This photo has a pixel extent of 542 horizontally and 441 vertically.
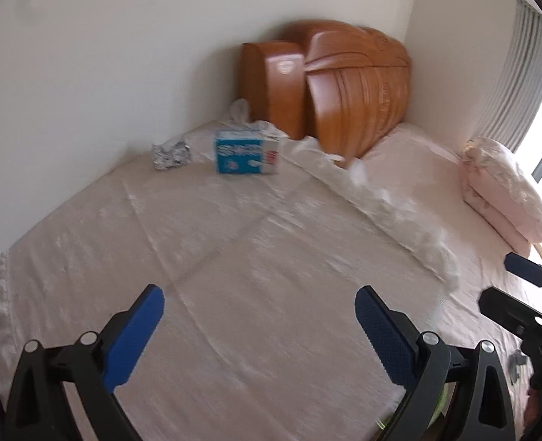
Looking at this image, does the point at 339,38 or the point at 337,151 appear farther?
the point at 337,151

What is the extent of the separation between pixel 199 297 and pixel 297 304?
0.12 metres

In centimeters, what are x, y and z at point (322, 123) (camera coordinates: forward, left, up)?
(60.1, -14.3, 26.3)

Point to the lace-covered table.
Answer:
[224, 282]

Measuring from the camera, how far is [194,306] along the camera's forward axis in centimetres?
25.1

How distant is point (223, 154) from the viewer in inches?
14.43

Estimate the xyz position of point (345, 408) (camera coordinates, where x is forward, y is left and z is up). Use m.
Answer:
(0.189, -0.085, -0.203)

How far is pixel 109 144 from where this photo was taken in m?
0.36

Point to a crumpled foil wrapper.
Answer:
[170,154]

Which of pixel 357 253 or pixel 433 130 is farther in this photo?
pixel 433 130

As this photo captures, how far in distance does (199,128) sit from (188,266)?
0.35m

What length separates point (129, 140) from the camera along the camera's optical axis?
38.9 centimetres

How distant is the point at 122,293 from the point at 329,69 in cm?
70.3

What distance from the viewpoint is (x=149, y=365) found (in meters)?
0.20

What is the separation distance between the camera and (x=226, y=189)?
0.37m

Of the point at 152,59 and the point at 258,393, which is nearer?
the point at 258,393

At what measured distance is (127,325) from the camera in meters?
0.07

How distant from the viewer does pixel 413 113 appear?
1407 mm

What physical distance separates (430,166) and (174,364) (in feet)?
4.65
